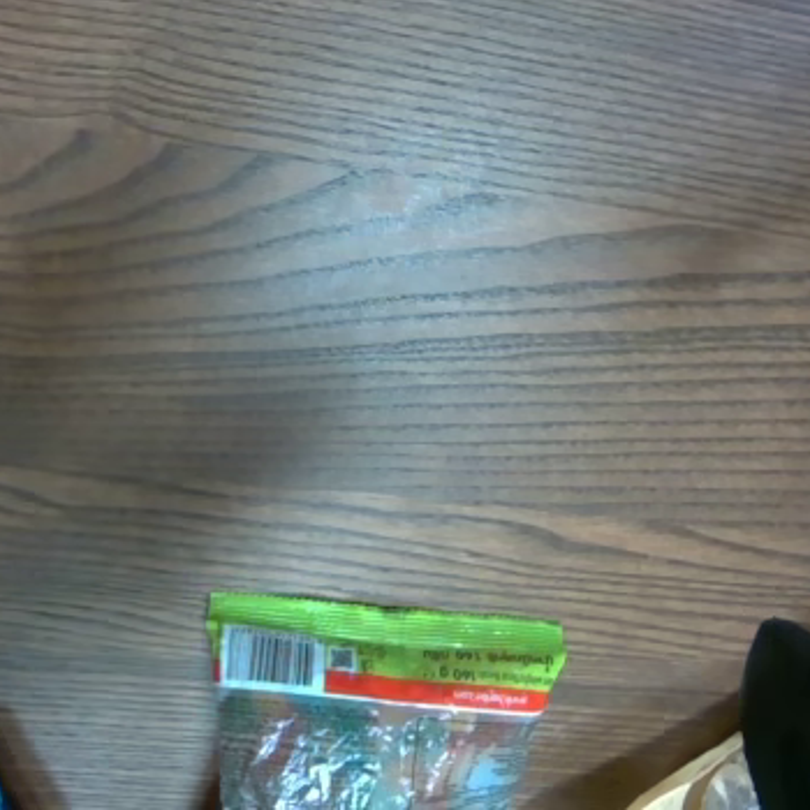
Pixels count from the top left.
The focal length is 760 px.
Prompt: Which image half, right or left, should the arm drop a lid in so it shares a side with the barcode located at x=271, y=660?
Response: left

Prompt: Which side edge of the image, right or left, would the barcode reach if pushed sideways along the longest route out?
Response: right

